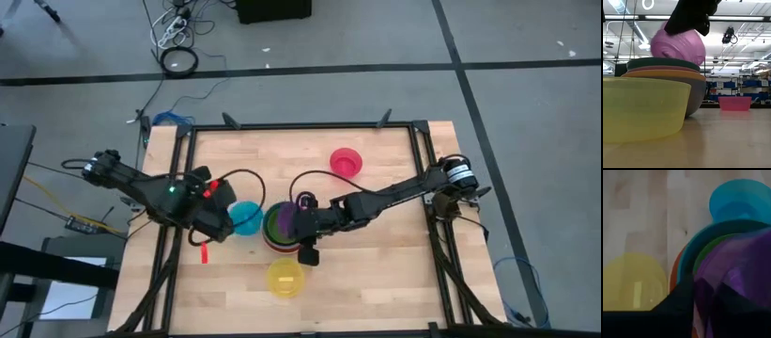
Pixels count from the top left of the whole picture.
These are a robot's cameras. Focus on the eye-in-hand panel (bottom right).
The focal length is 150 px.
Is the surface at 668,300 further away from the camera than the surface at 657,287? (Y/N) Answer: N.
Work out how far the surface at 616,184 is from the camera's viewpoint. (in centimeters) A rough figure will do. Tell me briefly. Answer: Maybe 37cm.
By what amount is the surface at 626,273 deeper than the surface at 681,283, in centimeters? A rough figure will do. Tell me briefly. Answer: That's about 19cm.
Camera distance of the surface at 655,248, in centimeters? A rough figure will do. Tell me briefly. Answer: I'd say 29cm.
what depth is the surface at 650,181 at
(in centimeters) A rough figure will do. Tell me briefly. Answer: 36cm.
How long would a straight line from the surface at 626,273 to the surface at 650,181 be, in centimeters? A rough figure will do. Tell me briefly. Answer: Best guess: 23cm.
